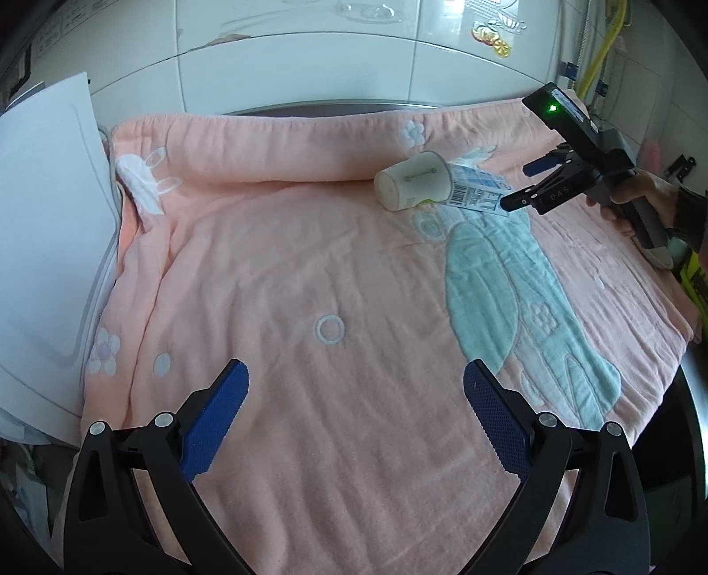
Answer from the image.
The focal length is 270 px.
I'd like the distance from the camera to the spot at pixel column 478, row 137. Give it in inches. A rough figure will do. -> 14
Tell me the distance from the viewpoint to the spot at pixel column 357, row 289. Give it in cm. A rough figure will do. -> 25
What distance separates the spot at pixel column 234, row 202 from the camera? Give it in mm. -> 323
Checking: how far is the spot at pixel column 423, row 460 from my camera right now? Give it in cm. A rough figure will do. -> 16
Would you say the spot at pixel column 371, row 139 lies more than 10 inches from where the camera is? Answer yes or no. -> Yes.
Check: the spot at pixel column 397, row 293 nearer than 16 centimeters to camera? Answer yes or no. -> No.
